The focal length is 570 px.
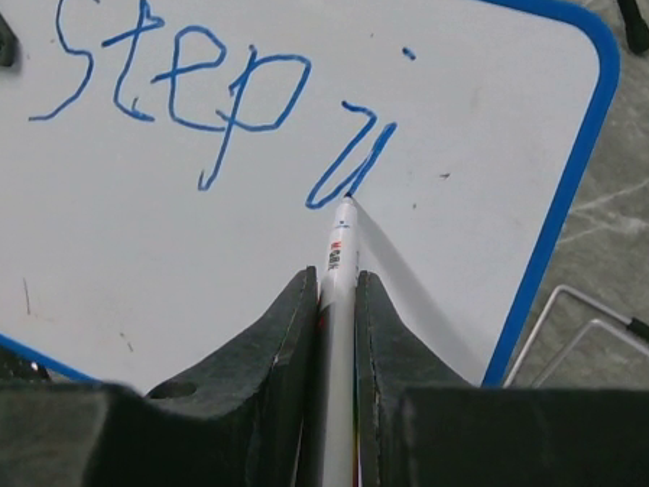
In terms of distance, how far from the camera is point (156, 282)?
24.7 cm

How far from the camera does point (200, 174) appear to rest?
226 millimetres

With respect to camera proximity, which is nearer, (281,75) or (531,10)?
(531,10)

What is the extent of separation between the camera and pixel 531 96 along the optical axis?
176mm

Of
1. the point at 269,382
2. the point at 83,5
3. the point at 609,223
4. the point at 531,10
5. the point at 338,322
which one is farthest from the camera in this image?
the point at 609,223

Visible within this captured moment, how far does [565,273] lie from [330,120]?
296 millimetres

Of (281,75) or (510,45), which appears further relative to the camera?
(281,75)

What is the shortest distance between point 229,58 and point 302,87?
31mm

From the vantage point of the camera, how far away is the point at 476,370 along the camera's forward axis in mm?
203

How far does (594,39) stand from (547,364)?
0.299m

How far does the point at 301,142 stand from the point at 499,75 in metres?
0.073

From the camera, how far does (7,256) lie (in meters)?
0.270

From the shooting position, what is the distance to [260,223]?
222 millimetres

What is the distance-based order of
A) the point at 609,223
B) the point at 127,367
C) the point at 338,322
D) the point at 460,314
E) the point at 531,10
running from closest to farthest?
the point at 338,322 → the point at 531,10 → the point at 460,314 → the point at 127,367 → the point at 609,223

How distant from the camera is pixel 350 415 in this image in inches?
3.87

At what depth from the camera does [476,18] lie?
176 mm

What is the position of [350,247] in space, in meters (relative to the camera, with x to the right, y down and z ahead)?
(0.008, 0.001, 0.169)

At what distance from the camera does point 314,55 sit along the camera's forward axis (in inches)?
7.76

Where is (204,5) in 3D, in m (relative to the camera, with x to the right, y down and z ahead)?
(-0.044, -0.087, 0.206)

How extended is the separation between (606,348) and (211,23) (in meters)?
0.358

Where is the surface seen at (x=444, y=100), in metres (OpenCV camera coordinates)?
(0.040, -0.048, 0.186)

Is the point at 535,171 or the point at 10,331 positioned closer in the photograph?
the point at 535,171

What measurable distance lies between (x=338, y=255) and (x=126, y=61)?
126 millimetres
